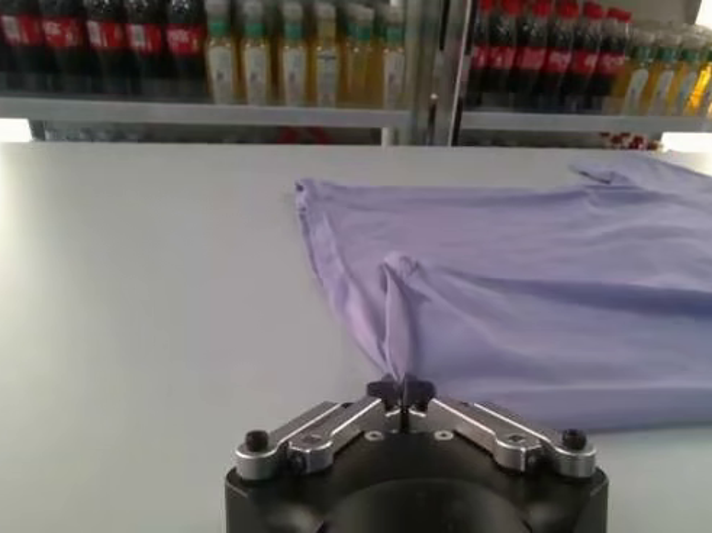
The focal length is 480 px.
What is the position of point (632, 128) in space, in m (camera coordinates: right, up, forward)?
(0.714, 0.356, 1.209)

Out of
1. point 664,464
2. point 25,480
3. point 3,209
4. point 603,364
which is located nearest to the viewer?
point 25,480

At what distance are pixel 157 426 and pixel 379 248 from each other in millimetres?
195

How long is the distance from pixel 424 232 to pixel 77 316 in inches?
9.62

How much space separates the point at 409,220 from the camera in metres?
0.398

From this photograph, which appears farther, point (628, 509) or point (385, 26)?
point (385, 26)

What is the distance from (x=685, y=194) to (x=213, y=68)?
875 millimetres

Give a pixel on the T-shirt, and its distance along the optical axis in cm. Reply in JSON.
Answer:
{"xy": [588, 275], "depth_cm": 33.3}

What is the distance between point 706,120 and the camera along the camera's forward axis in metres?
1.233

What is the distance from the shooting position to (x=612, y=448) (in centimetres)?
23.1

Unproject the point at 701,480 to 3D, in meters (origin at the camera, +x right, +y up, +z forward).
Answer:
(0.155, -0.096, 0.207)

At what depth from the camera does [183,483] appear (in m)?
0.193

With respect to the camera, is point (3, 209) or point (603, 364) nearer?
point (603, 364)

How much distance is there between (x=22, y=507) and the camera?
18.0 centimetres

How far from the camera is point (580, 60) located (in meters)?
1.119

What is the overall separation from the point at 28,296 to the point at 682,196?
1.870ft

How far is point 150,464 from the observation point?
200mm

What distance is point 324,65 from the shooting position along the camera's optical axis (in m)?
1.025
